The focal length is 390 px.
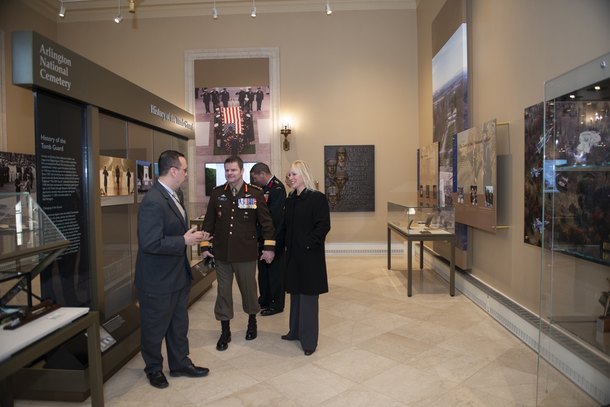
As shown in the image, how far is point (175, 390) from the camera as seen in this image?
3.10m

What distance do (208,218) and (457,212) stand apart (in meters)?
3.76

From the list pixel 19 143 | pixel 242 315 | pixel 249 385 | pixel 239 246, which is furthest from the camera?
pixel 19 143

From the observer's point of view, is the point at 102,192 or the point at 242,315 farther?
the point at 242,315

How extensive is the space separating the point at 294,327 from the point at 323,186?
17.5 feet

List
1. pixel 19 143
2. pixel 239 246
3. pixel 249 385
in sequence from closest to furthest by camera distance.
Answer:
pixel 249 385
pixel 239 246
pixel 19 143

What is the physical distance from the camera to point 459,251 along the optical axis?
230 inches

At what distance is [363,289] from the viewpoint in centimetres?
607

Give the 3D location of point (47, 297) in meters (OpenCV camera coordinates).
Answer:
(-2.10, 0.76, 3.14)

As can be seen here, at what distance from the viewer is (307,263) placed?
144 inches

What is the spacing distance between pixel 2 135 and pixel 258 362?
7243mm

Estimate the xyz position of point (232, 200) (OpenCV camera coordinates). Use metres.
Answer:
(-0.73, -0.03, 3.86)

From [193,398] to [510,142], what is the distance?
4.24m

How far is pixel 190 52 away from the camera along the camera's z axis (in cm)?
906

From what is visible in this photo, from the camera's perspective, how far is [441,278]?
6.66 metres

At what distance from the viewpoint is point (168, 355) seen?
3312 millimetres

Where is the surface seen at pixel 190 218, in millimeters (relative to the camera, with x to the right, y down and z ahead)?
(-1833, 243, 6141)

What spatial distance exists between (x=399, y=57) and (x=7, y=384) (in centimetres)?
888

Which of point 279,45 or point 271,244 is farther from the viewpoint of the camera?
point 279,45

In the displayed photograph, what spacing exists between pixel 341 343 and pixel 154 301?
1979 mm

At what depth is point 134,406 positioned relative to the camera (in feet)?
9.46

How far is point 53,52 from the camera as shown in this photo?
9.24ft

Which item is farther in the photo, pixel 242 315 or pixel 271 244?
pixel 242 315
